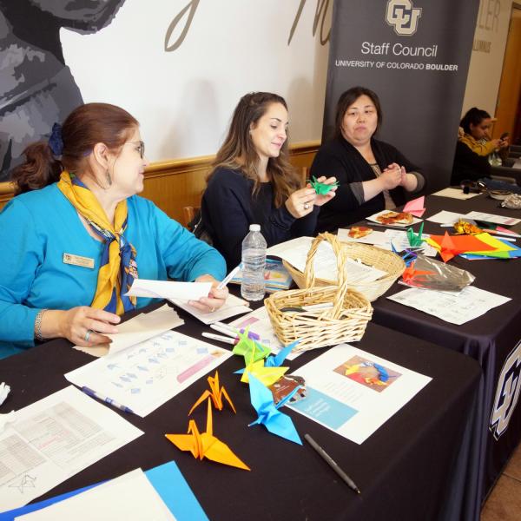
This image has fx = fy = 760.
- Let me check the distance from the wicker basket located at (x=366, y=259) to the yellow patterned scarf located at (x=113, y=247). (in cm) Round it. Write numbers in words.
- seventy-one centimetres
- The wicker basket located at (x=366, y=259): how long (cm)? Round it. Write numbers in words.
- thirty-two centimetres
